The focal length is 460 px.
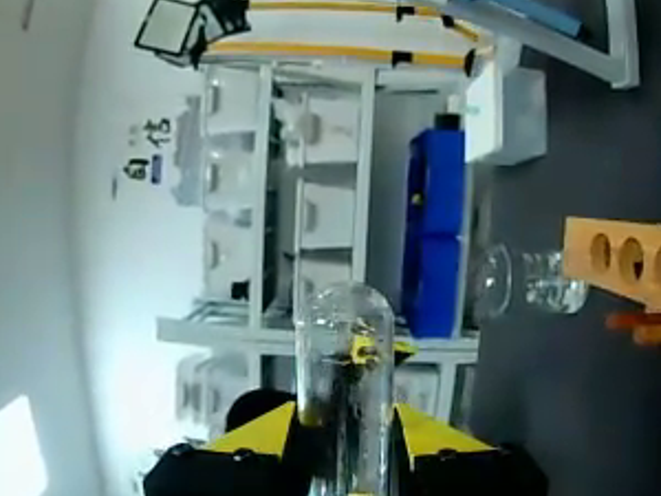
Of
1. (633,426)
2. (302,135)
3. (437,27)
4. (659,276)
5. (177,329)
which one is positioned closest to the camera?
(659,276)

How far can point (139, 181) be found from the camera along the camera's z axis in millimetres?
2429

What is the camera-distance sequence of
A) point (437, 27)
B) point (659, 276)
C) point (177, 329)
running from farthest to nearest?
point (437, 27)
point (177, 329)
point (659, 276)

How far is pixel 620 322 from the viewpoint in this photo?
208mm

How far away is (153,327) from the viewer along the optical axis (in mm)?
2531

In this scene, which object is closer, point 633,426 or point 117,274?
point 633,426

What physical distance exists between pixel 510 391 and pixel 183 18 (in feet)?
5.717

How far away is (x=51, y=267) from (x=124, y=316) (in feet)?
1.707

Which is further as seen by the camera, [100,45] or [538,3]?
[100,45]

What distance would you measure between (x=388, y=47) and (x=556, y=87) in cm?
197.9

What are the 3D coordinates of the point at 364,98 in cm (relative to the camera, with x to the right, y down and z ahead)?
(13.4, -59.9, 179.2)

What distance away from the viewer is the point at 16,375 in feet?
6.368

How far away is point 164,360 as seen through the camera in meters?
2.555

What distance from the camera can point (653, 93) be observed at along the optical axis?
26.2 cm

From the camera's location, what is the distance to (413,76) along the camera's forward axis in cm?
213.5

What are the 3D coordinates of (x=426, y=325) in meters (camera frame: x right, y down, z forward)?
(0.388, 0.314, 1.847)

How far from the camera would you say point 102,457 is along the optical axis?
2.667m

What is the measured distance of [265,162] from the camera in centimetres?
185.5

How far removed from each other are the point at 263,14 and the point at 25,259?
1794mm

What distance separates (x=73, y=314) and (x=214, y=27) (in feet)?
6.078

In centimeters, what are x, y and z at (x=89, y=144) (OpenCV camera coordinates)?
(-141.3, -59.6, 241.2)

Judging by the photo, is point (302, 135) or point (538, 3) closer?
point (538, 3)

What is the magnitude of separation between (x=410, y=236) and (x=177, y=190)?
1.264m
